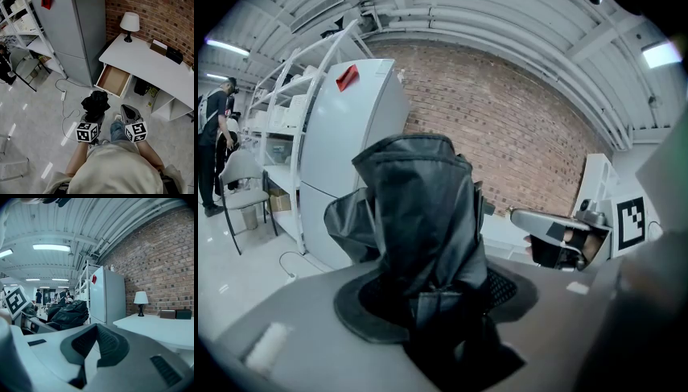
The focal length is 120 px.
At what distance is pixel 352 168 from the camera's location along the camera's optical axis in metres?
0.543

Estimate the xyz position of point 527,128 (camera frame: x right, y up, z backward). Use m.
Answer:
(0.910, 0.729, -1.065)

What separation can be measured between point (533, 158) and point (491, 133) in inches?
21.94

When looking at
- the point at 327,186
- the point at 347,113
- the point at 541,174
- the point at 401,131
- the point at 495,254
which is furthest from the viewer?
the point at 541,174

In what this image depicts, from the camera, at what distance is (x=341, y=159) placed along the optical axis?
530 mm

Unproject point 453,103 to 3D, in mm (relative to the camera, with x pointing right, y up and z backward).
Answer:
(106, 909, -1027)

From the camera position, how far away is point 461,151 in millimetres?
1118

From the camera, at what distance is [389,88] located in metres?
0.539

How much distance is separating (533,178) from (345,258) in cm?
190.0

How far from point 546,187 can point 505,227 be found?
84.1cm

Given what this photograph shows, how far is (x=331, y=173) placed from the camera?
1.777ft

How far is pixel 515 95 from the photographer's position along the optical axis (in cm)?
99.5

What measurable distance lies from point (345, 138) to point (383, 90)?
0.333 meters

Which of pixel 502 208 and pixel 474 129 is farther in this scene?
pixel 502 208

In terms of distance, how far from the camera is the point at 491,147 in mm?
1109

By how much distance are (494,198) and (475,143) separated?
586 millimetres

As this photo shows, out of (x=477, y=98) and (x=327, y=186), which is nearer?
(x=327, y=186)

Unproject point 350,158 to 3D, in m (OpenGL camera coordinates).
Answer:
(-0.485, 0.197, -0.533)

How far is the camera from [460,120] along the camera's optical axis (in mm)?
1060

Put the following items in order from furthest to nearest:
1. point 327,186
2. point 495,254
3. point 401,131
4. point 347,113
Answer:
point 401,131
point 495,254
point 327,186
point 347,113

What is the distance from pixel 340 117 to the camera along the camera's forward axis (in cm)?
48.0

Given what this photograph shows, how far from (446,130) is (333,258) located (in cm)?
146.2

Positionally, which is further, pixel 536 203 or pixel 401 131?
pixel 536 203
